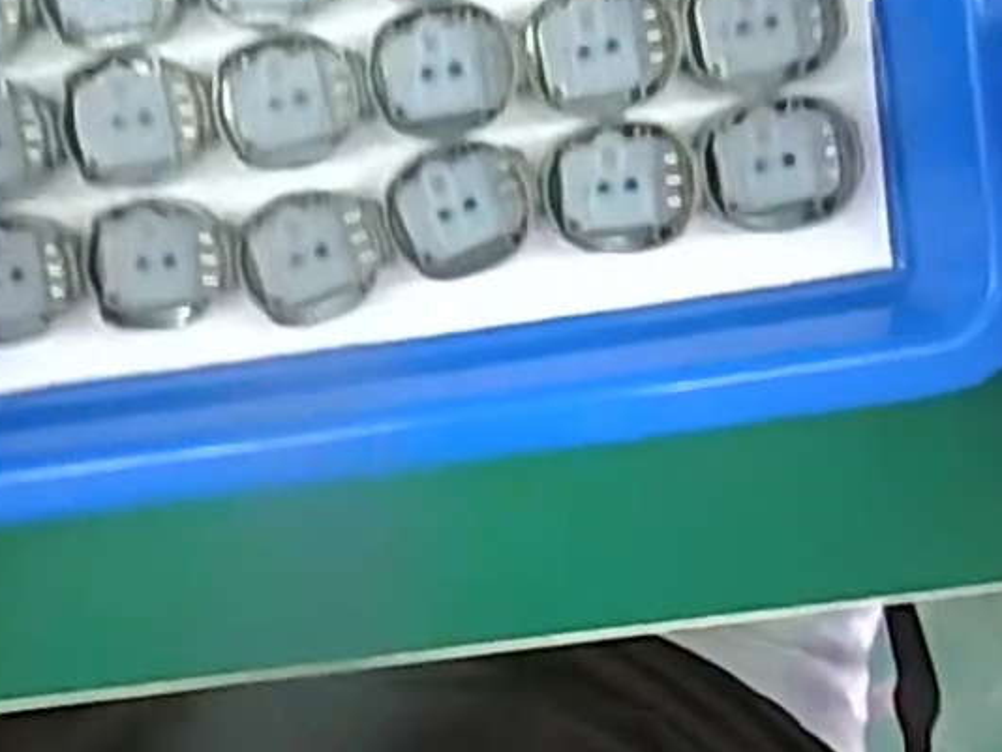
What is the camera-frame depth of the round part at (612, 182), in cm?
23.2
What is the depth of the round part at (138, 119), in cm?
23.4
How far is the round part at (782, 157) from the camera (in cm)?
23.0
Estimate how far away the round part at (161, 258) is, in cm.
23.7
